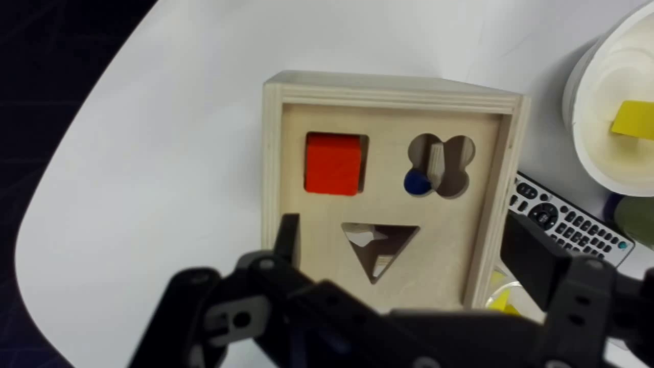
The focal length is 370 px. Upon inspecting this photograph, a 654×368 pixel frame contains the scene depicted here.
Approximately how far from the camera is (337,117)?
19.8cm

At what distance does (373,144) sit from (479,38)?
0.600 feet

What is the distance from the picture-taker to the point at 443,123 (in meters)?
0.206

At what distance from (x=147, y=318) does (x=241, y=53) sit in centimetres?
28.4

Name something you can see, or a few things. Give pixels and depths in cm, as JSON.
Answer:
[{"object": "orange block", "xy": [333, 166], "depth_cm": 20.3}, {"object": "wooden toy box", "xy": [388, 204], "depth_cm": 22.1}]

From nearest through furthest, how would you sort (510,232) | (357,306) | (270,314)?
(357,306)
(270,314)
(510,232)

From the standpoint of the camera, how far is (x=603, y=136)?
34.7cm

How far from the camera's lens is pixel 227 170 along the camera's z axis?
1.122 feet

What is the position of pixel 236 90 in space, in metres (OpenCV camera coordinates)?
(-0.080, -0.081, 0.319)

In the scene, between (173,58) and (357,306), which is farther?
(173,58)

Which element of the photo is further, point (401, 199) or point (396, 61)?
point (396, 61)

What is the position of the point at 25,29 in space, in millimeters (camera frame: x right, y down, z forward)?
(-777, -399, 959)

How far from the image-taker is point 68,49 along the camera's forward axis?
979 mm

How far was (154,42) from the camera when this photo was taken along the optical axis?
0.303 metres

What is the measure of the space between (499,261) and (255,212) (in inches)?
9.46

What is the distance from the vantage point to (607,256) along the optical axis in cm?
37.5

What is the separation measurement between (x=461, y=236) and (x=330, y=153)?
10.1 cm

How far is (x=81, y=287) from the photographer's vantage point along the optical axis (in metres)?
0.372
